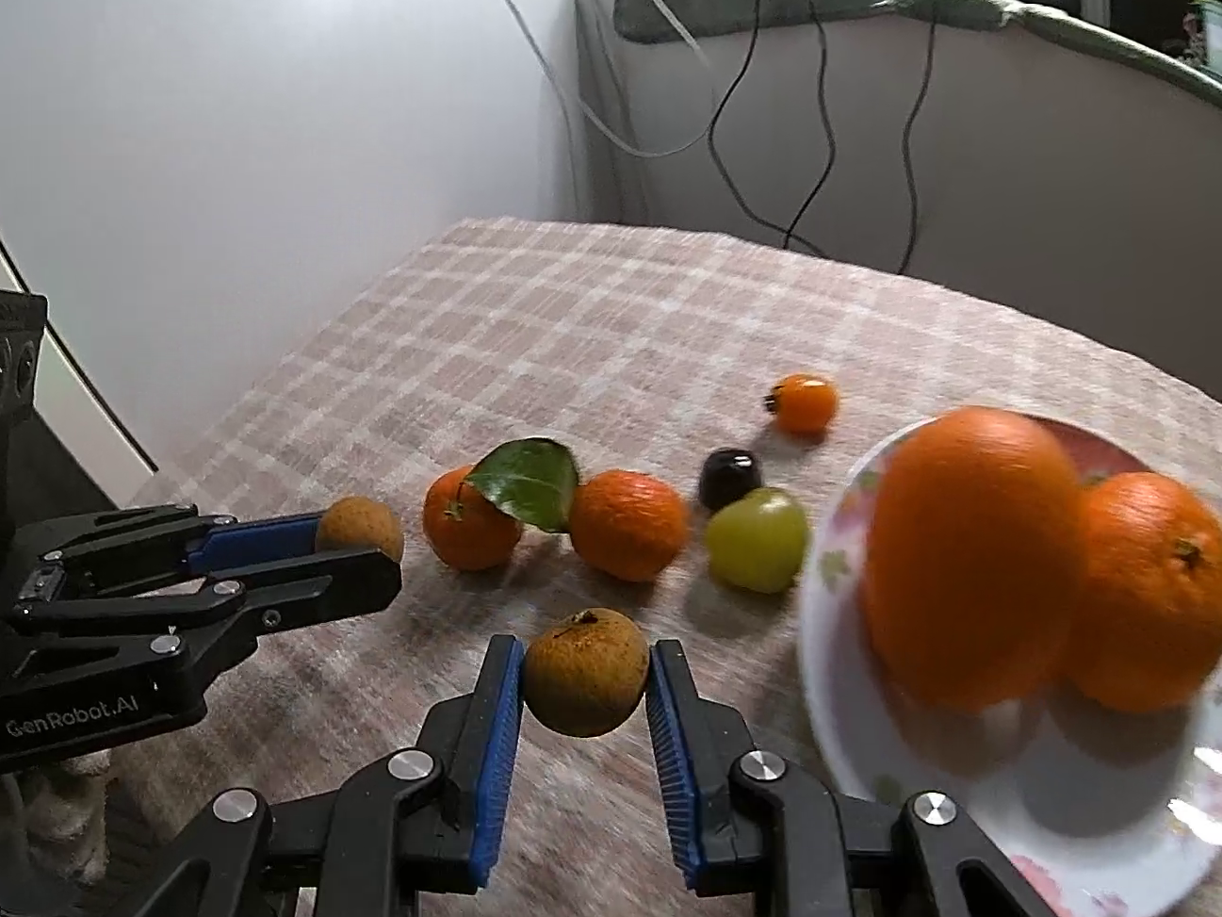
grip width for the small oval orange fruit located at x=471, y=536: 0.04 m
the plate depth from viewpoint: 0.12 m
distance from camera to the small oval orange fruit located at x=471, y=536: 0.20 m
